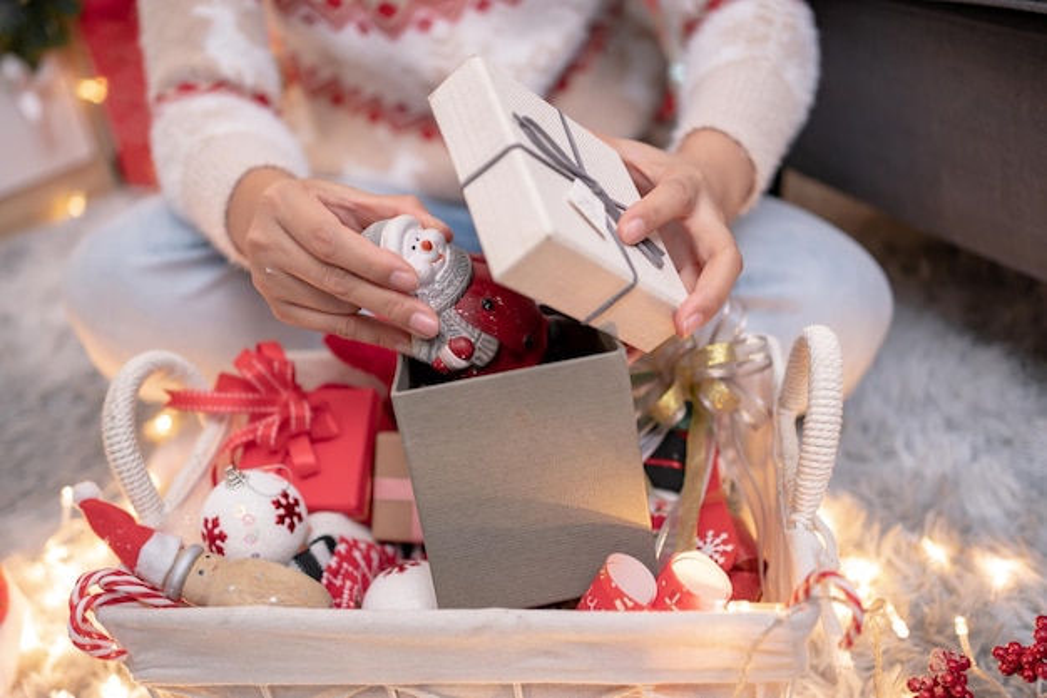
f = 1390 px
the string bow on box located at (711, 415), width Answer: 82 millimetres
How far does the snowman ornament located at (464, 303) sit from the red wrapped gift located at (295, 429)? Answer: roughly 188 millimetres
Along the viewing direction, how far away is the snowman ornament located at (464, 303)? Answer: It's roughly 749 millimetres from the lens.
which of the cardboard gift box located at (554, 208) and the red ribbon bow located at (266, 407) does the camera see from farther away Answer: It would be the red ribbon bow.
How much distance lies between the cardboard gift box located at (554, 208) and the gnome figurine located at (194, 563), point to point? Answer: My estimate is 287 millimetres.
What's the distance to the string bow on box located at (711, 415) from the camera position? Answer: 875 millimetres, roughly.
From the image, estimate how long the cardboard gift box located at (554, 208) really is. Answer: It measures roughly 167 millimetres.
